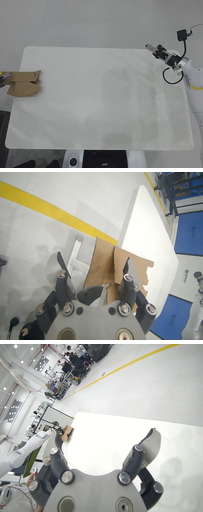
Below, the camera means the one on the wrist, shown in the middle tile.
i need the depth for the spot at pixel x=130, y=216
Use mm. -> 167 mm
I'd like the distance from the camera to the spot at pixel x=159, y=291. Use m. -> 0.475 m
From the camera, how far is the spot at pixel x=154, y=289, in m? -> 0.385 m
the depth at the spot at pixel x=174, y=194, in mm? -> 1712 mm
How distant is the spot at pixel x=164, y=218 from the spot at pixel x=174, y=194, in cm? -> 61.8 cm
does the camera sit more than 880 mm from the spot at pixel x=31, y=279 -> nope
